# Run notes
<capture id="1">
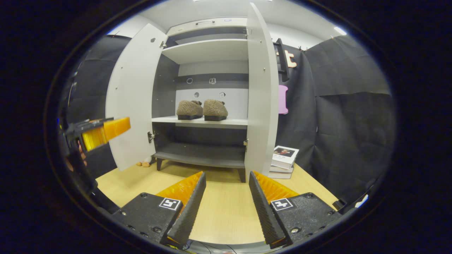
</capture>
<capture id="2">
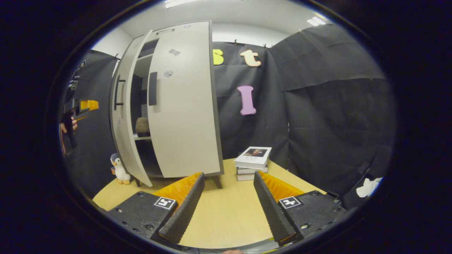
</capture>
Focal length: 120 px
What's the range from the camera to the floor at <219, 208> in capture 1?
Approximately 11.8 inches.
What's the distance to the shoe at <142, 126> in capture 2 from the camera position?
13.1 inches.
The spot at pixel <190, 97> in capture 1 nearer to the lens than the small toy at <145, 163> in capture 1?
no
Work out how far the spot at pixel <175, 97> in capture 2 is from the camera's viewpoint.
About 13.6 inches from the camera.
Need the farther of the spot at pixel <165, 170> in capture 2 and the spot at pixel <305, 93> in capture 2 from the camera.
My answer is the spot at pixel <305, 93> in capture 2.
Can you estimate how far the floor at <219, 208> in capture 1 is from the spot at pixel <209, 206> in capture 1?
Close to 1.4 inches.
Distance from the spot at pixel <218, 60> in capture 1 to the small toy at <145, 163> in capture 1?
Roughly 33.8 inches.
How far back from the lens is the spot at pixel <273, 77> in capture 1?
6.1 inches or so.
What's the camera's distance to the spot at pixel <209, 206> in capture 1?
12.0 inches.
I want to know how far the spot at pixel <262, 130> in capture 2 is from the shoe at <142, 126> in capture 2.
37.3 inches
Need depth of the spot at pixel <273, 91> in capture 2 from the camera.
Its depth is about 38.0 inches.
